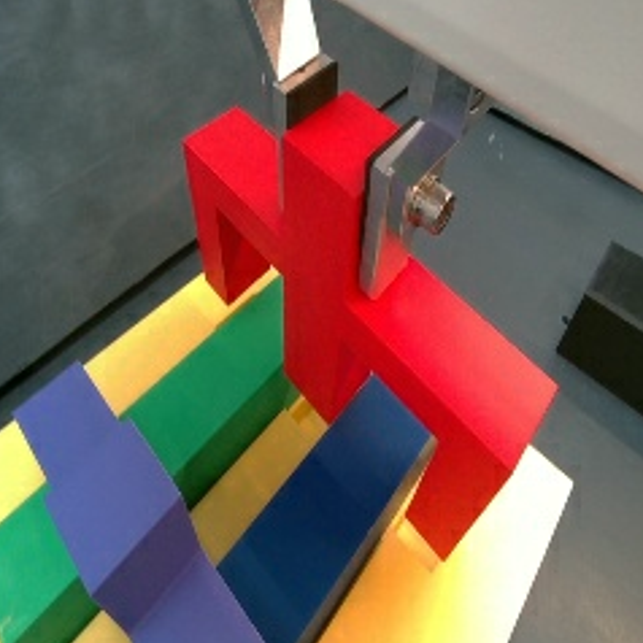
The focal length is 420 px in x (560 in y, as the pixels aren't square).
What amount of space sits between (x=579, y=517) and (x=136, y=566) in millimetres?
262

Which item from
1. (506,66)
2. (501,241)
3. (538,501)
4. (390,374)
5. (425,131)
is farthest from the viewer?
(501,241)

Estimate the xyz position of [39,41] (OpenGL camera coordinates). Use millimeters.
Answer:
(-210, 156, -306)

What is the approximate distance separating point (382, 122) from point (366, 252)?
33 mm

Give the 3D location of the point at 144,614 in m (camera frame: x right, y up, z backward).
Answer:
(-0.059, -0.074, -0.140)

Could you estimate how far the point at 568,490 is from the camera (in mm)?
217

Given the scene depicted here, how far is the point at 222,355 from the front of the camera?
8.54 inches

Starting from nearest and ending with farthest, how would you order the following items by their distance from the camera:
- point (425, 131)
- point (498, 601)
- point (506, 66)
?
point (506, 66) < point (425, 131) < point (498, 601)

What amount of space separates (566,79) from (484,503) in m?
0.098

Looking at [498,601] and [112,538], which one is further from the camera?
[498,601]

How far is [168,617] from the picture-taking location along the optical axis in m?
0.140

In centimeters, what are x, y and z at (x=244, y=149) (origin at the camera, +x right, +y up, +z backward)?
(-3.2, 5.4, -17.7)

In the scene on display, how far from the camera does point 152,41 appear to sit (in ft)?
1.165

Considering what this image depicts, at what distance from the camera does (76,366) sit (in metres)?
0.189

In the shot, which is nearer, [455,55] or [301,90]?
[455,55]

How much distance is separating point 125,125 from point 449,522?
0.330m

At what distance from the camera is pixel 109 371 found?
241 mm

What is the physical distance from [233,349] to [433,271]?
0.221 meters

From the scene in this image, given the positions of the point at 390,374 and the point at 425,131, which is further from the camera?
the point at 390,374

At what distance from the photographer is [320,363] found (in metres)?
0.172

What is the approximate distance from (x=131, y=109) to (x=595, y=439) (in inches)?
15.78

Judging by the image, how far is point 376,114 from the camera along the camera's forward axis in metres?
0.135

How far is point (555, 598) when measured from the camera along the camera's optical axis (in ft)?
0.791
